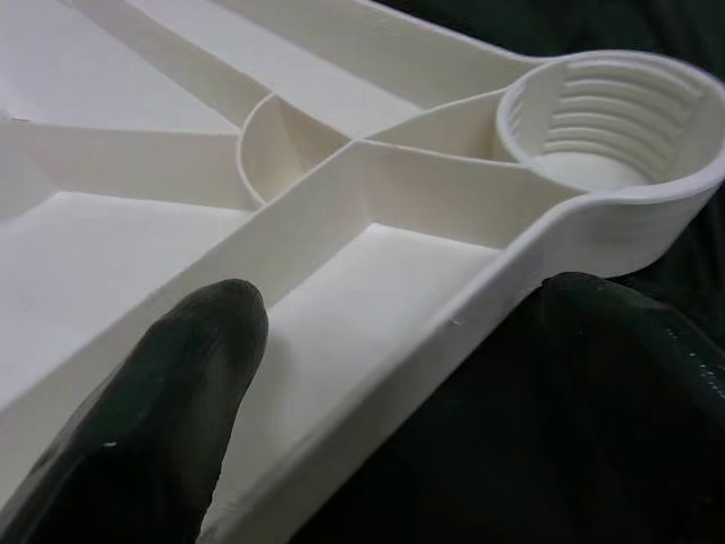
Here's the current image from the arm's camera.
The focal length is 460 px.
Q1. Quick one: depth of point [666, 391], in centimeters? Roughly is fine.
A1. 6 cm.

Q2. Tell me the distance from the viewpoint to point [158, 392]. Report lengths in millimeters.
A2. 58 mm.

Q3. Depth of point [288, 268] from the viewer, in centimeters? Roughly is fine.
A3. 14 cm.

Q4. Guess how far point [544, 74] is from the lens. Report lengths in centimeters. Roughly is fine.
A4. 14 cm.

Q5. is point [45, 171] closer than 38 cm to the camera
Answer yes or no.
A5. Yes.

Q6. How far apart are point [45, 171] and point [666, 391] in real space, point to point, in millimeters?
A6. 236 mm.

